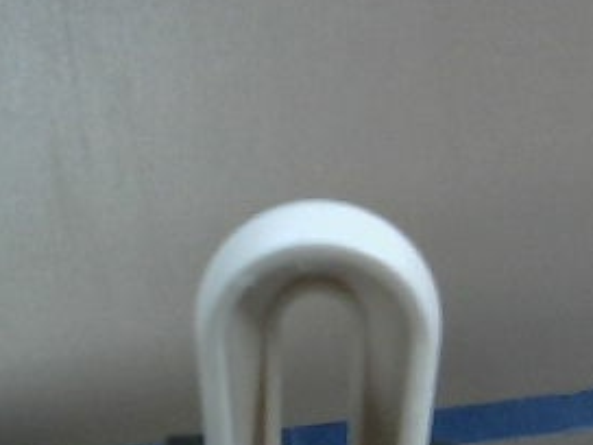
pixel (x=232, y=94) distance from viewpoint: 250mm.
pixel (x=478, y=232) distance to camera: 247mm.
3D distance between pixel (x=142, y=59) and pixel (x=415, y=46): 67mm.
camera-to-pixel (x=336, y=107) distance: 249mm.
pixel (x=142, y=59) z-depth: 251mm.
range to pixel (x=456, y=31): 248mm.
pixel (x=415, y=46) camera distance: 249mm.
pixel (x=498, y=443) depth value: 246mm.
